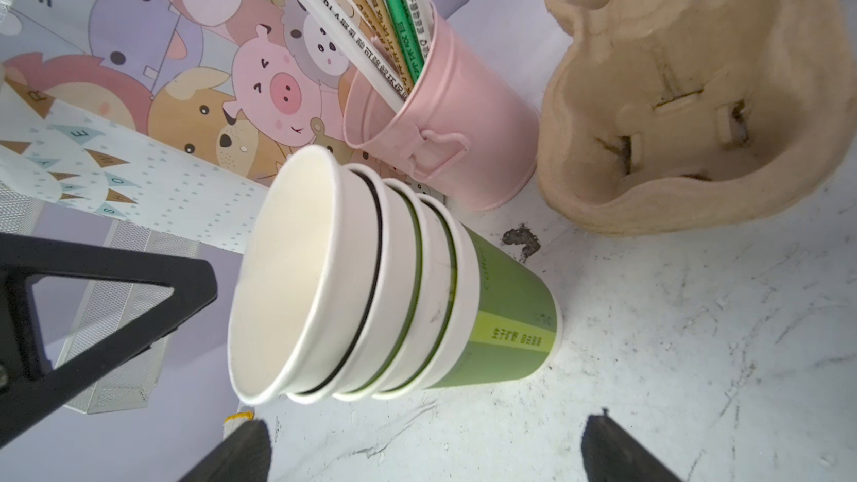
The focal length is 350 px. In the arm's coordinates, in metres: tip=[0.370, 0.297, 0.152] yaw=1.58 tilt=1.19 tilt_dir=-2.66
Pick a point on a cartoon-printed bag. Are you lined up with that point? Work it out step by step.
Cartoon-printed bag: at (190, 77)
Spot straight below the gripper: (621, 435)
Error right in the picture: about -0.086 m
Error up in the picture: about 0.154 m
Picture right, in the arm's axes = (cos(yaw), sin(yaw)) = (cos(1.58), sin(1.58)) = (-0.009, 1.000)
Picture up, in the arm's axes = (-sin(yaw), cos(yaw)) = (-1.000, -0.009)
Move = error right * picture right + error up * picture up = -0.086 * (-0.009, 1.000) + 0.154 * (-1.000, -0.009) = (-0.153, -0.087) m
Target = tip + move = (0.370, 0.297) + (-0.153, -0.087) = (0.217, 0.210) m
Distance to move = sqrt((-0.153)^2 + (-0.087)^2) = 0.176 m
Lined up (within 0.02 m)? 0.176 >= 0.02, so no
